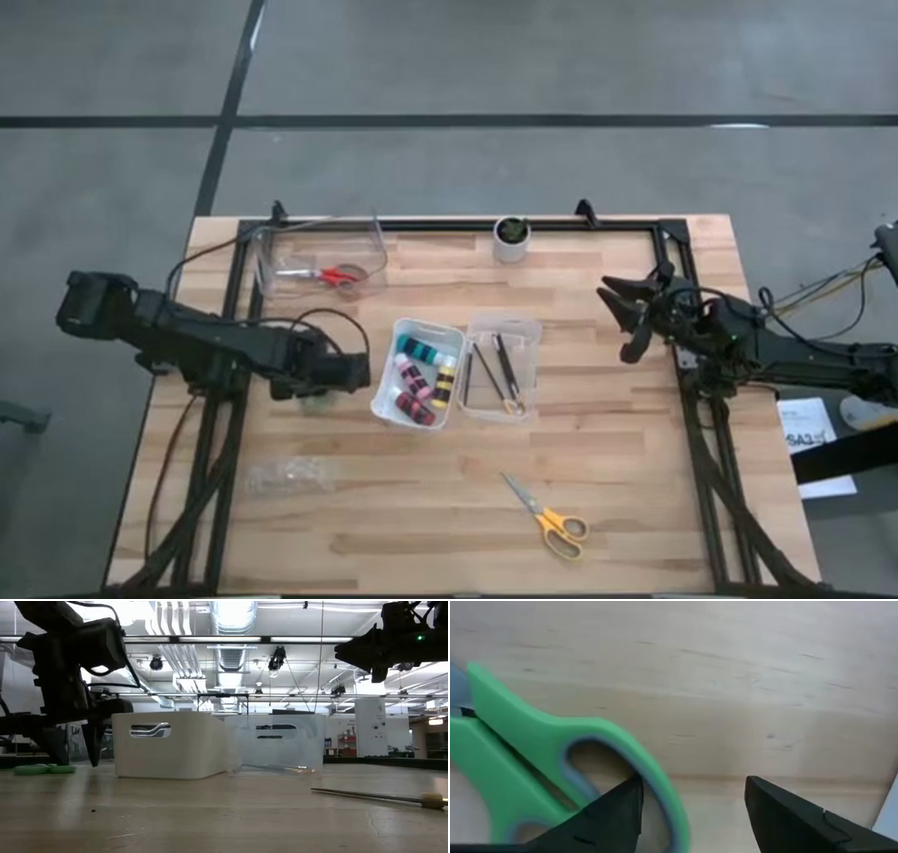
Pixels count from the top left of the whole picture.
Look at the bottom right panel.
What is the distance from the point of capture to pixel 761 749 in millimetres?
115

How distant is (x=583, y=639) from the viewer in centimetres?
9.3

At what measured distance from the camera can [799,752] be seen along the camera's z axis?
0.119m

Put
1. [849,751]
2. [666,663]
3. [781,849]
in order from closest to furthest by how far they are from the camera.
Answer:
1. [781,849]
2. [666,663]
3. [849,751]

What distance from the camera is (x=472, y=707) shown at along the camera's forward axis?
0.086 m

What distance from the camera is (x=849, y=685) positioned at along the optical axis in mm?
120

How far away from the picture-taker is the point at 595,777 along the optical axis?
0.100m

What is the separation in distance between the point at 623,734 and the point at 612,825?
3.6 centimetres

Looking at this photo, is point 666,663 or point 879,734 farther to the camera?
point 879,734

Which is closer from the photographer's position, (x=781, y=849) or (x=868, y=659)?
(x=781, y=849)

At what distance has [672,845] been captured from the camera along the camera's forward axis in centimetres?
10.8

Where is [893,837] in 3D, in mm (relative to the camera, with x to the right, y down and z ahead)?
(98, 49, 120)

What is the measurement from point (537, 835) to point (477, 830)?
21 millimetres

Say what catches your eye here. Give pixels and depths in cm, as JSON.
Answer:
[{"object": "green scissors", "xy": [552, 745], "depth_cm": 9.0}]

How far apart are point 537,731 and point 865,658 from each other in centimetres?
13.6

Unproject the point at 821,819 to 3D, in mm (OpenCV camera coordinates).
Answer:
(38, 24, 70)

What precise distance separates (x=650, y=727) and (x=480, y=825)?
7.1 cm

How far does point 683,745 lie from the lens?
107 mm
